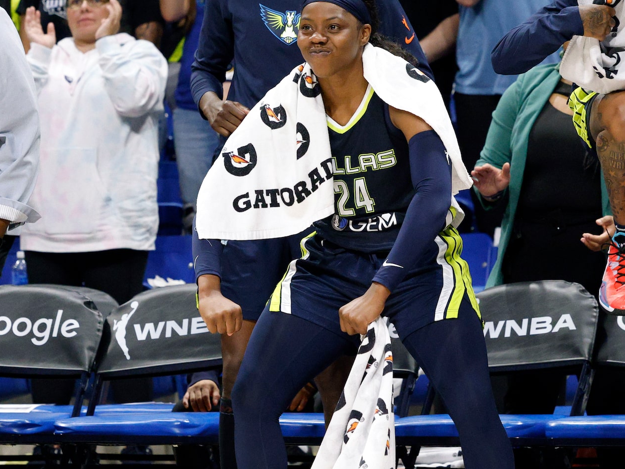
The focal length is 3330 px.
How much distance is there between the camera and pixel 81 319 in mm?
13281

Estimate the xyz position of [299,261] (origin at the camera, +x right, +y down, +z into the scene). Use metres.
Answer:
(-0.04, 0.08, 10.12)

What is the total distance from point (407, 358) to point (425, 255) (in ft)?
9.59

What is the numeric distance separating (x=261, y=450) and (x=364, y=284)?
23.4 inches

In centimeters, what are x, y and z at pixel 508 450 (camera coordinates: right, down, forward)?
(57, 63, 965)

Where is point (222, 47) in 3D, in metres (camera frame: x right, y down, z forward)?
(-0.31, -0.65, 11.55)

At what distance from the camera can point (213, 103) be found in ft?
36.7

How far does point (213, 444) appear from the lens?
11.8m

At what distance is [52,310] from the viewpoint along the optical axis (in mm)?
13415

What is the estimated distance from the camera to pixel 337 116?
10.2 metres

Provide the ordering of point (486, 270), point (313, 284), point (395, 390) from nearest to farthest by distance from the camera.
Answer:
point (313, 284)
point (395, 390)
point (486, 270)

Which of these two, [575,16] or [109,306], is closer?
[575,16]

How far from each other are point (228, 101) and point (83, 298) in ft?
8.73

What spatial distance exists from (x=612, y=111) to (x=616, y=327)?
116 centimetres

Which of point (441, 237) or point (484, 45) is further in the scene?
point (484, 45)

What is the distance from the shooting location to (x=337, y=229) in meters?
10.1

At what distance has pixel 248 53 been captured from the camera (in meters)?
11.3

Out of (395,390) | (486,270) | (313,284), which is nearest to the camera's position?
(313,284)

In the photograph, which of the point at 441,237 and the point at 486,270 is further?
the point at 486,270

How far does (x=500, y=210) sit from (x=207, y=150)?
109 inches

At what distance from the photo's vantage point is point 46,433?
38.9 feet

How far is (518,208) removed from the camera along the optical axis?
13.0 metres

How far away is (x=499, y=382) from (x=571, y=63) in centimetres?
217
